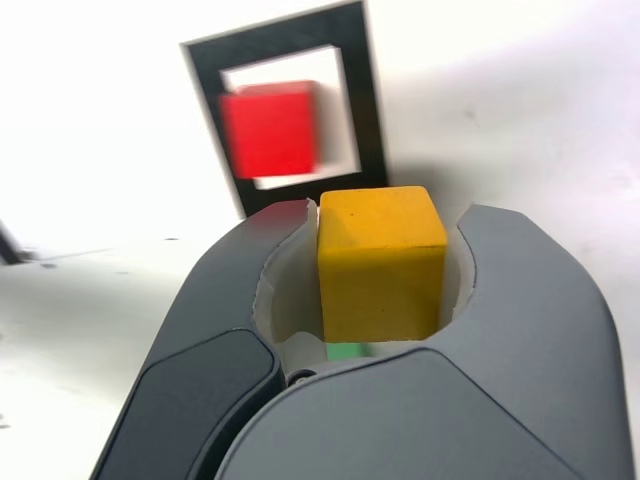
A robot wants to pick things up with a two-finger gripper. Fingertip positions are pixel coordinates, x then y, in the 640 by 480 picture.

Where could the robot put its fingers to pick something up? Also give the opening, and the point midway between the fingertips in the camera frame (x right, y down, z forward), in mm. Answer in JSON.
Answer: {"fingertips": [[226, 126], [340, 117]], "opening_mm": 63, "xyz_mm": [-19, -64, 212]}

